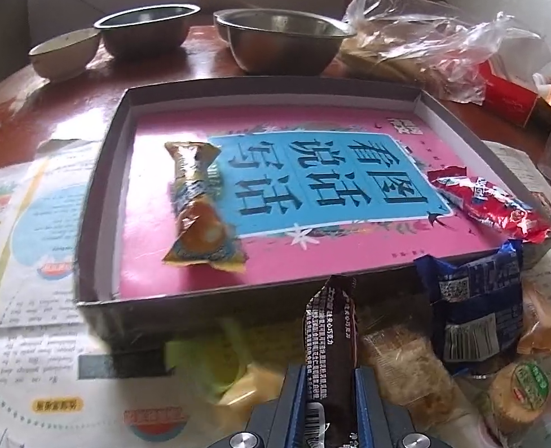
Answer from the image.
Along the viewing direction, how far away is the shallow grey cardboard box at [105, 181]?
roughly 20.1 centimetres

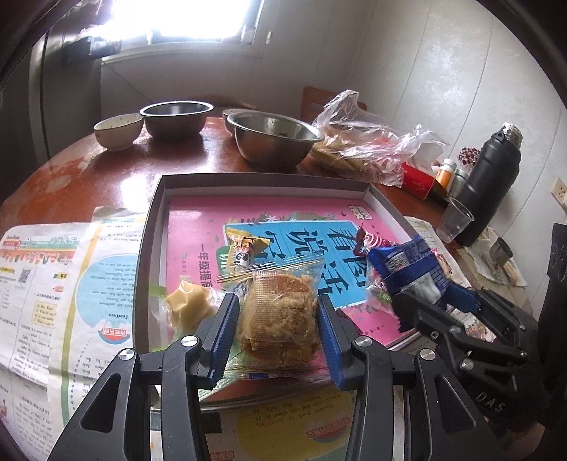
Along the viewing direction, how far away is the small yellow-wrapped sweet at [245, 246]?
roughly 16.8 centimetres

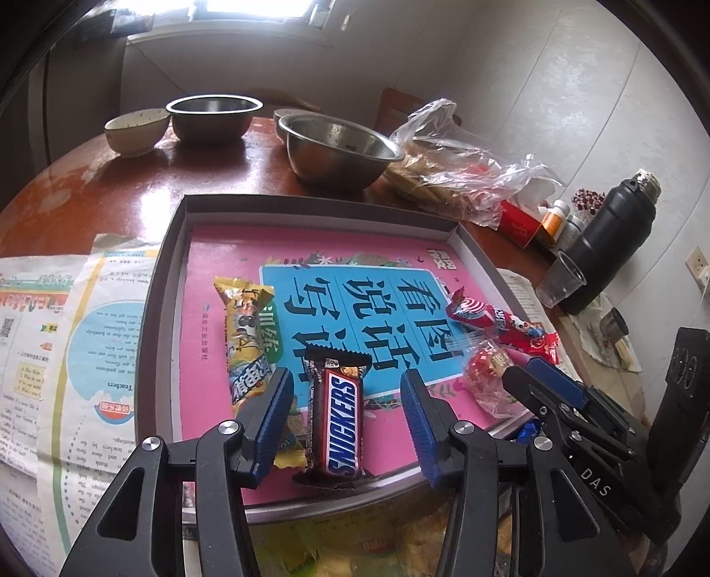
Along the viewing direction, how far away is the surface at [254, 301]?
roughly 14.8 centimetres

